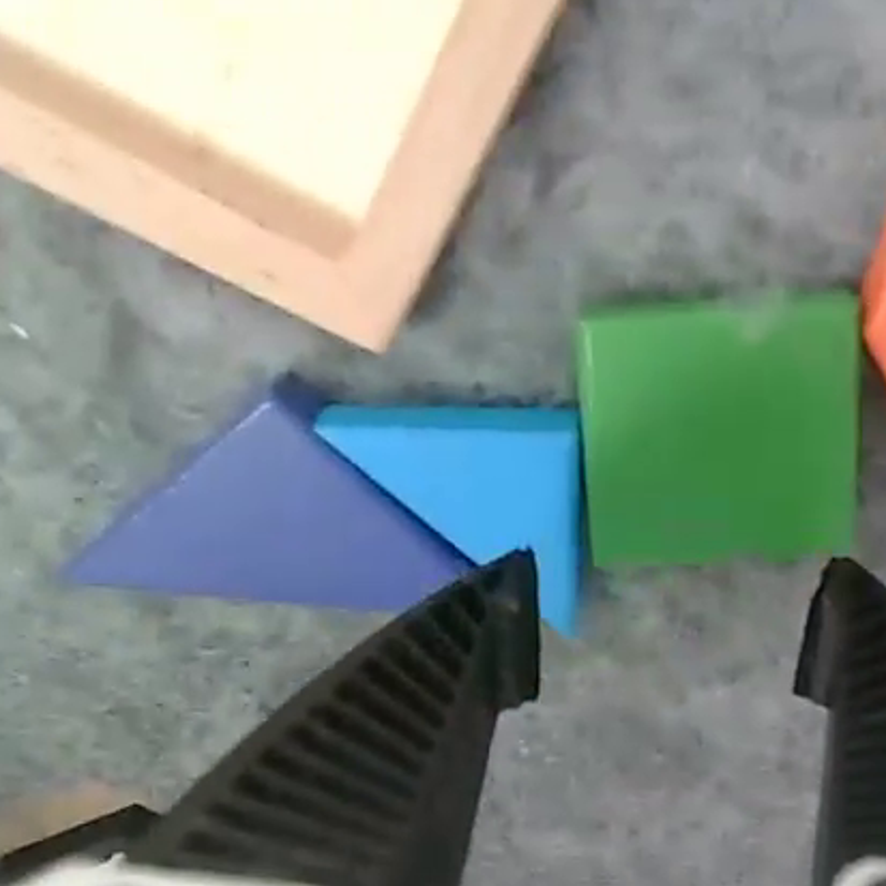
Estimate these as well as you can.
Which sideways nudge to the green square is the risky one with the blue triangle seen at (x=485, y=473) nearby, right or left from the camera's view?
Left

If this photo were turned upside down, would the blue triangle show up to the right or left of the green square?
Right

